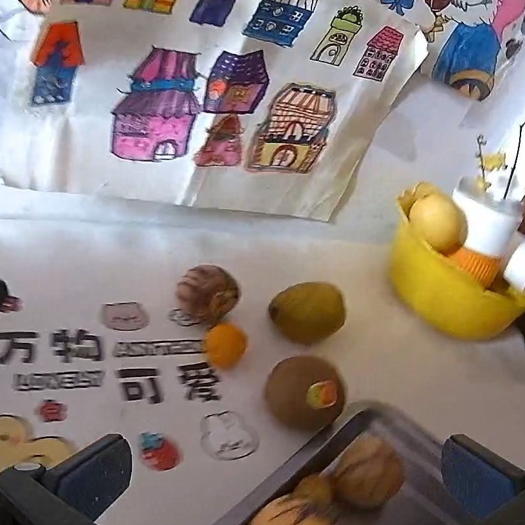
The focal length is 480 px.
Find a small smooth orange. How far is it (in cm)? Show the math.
Location: (224, 342)
Endpoints: (208, 361), (240, 329)
Apparent size = √((240 − 208)² + (361 − 329)²) = 45 px
Physical size ≈ 3.5 cm
Distance = focal length × physical size / apparent size = 480 × 3.5 / 45 = 37.3 cm
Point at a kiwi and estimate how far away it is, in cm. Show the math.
Location: (303, 392)
Endpoints: (267, 380), (344, 405)
Apparent size = √((344 − 267)² + (405 − 380)²) = 81 px
Physical size ≈ 5.9 cm
Distance = focal length × physical size / apparent size = 480 × 5.9 / 81 = 35.0 cm
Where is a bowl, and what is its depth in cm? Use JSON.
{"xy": [428, 282], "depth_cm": 48.7}
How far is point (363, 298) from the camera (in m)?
0.525
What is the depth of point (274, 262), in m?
0.512
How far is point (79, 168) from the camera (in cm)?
39.0
